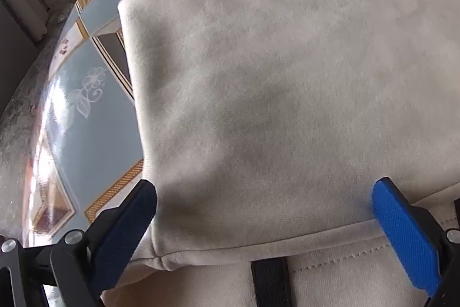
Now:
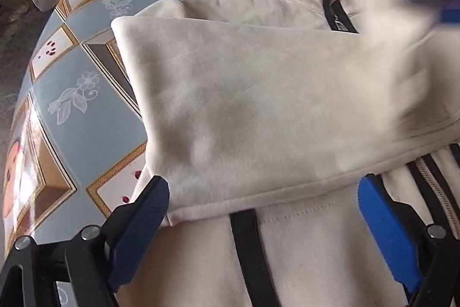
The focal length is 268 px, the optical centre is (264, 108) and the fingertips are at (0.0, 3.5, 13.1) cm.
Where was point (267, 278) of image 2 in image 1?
out of view
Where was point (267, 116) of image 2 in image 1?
[313, 108]
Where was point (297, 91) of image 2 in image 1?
[357, 67]
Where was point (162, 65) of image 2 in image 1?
[169, 49]
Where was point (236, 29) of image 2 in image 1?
out of view
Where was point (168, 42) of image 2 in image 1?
[179, 18]
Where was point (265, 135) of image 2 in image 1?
[310, 136]
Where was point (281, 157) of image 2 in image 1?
[333, 172]
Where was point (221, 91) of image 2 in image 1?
[247, 75]
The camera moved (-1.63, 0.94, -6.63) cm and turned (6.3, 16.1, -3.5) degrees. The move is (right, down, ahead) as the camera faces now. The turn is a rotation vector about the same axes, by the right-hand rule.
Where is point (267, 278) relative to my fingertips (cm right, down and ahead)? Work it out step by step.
In image 1: out of view, so can't triangulate
Estimated depth ≈ 13.7 cm
Right of the camera ≈ 0.2 cm
Down from the camera ≈ 10.2 cm
From the fingertips = (right, down, depth) − fingertips = (0.2, 10.2, 13.7) − (0.0, 3.5, 13.1) = (0.2, 6.7, 0.6) cm
Between the fingers? no
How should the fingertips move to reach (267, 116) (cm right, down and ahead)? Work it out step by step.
In image 1: (313, 108)
Lens distortion: small
Without the rotation = (313, 108) rotated by (-6.3, -16.1, 3.5) degrees = (236, 138)
Parallax in x = 236 − 267 = -31 px
Pixels from centre = 236 − 264 = -28 px
Depth = (focal length × move right − pixels from centre × move ahead) ÷ parallax = (268 × (-1.63) − (-28) × (-6.63)) ÷ (-31) = (-436.84 − 185.64) ÷ (-31) = -622.48 ÷ (-31) = 20.1 cm
Right of the camera = (x − centre x) × depth ÷ focal length = (267 − 264) × 20.1 ÷ 268 = 0.2 cm
Down from the camera = (y − centre y) × depth ÷ focal length = (116 − 108) × 20.1 ÷ 268 = 0.6 cm
From the fingertips = (right, down, depth) − fingertips = (0.2, 0.6, 20.1) − (0.0, 3.5, 13.1) = (0.2, -2.9, 7.0) cm
Between the fingers? no
